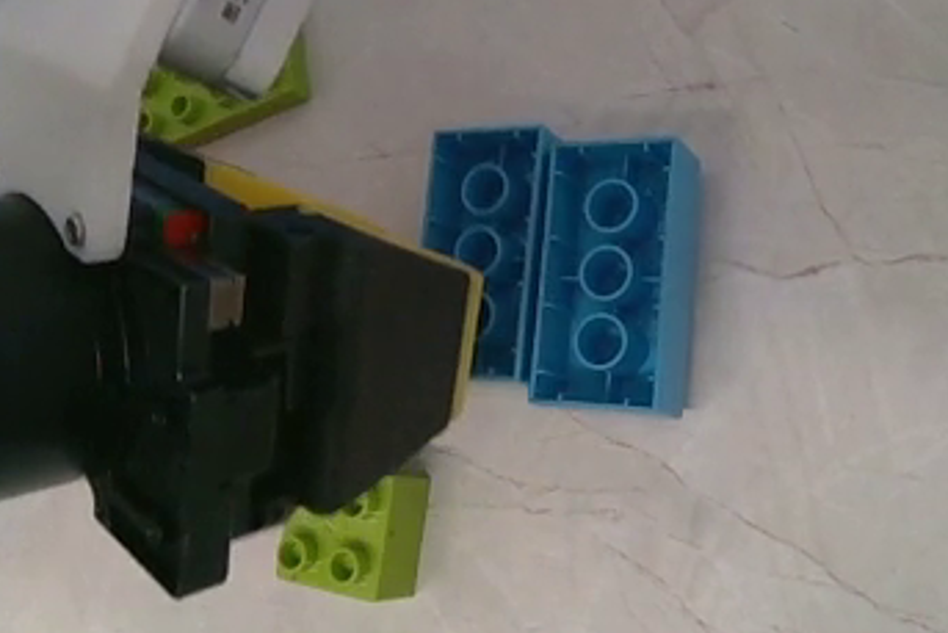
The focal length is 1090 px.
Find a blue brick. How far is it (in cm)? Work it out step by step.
Location: (623, 200)
Endpoints: (608, 403), (628, 141)
Size in the image = sqrt((628 - 608)**2 + (403 - 141)**2) = 263 px
Real size ~ 6.2 cm
Distance = focal length * real size / size in the image = 1090 * 6.2 / 263 = 25.7 cm
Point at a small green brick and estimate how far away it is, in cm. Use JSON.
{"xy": [360, 554], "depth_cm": 27.0}
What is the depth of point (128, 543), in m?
0.20
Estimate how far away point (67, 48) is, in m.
0.19
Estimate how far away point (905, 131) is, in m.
0.25
